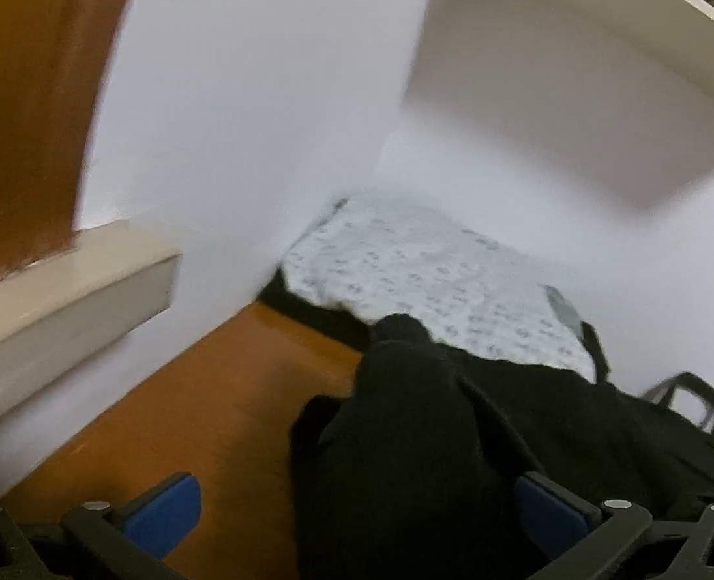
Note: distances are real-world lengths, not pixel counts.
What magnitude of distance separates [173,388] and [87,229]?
13.6 centimetres

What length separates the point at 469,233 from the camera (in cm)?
61.9

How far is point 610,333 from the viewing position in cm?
69.7

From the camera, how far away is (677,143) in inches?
22.83

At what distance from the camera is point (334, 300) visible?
0.415 meters

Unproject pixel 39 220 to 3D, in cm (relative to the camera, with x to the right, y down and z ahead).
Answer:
(-9.6, -2.4, 12.3)

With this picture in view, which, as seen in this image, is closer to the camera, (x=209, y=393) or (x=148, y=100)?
(x=148, y=100)

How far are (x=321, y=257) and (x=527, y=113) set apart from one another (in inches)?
16.51

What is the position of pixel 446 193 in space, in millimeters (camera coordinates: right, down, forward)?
(134, -146, 709)

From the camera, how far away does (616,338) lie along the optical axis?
2.285ft

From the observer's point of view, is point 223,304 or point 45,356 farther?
point 223,304

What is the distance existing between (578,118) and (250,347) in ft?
1.890

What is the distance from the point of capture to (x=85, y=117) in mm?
124

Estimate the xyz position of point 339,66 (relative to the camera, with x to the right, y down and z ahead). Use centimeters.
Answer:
(-1.4, -17.8, 35.3)

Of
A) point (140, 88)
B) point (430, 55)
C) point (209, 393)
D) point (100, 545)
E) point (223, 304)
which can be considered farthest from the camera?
point (430, 55)

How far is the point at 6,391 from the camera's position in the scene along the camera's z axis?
10.4 cm

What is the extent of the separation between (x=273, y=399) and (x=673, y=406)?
0.721 meters

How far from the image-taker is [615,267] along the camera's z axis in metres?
0.670

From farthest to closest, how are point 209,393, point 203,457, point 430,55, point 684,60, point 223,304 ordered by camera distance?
point 430,55
point 684,60
point 223,304
point 209,393
point 203,457

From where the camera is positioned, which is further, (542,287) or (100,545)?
(542,287)

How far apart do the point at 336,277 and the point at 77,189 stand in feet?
0.983

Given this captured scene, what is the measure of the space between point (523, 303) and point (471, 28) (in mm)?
432

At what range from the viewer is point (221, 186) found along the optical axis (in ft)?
0.841
